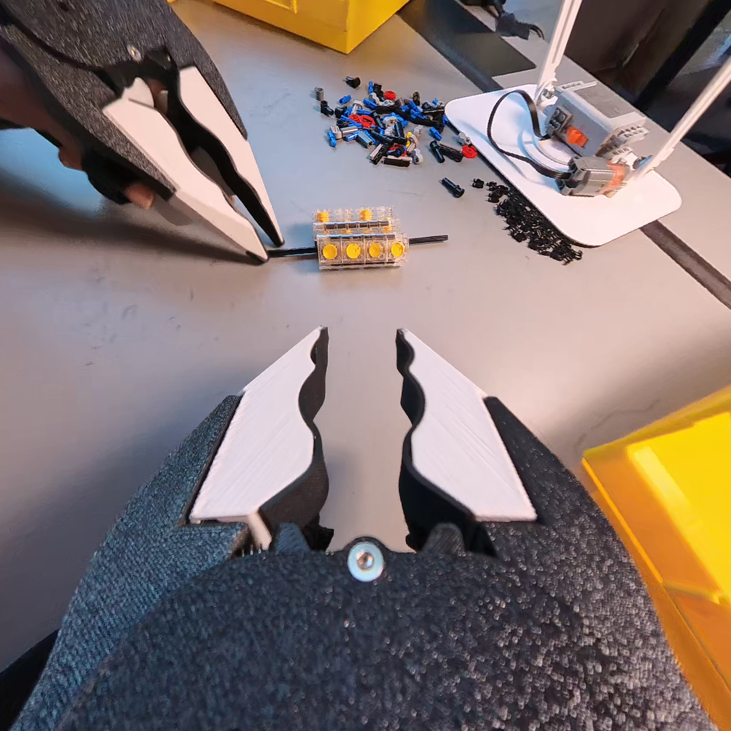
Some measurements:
From the viewpoint of this photo, the yellow bin at 672,514 is 0.13 metres away.
Of the grey table at 138,316 and the white base plate at 593,213, the one sitting further away is the white base plate.
From the camera's viewpoint, the closer of the surface at 93,418 and the surface at 625,259 is the surface at 93,418.
The grey table at 138,316 and the white base plate at 593,213 sit about 0.39 metres from each other.
The distance from the camera to the surface at 296,55 is 0.35 metres.
Relative to the camera, the surface at 373,63 sits at a depth of 0.36 metres.
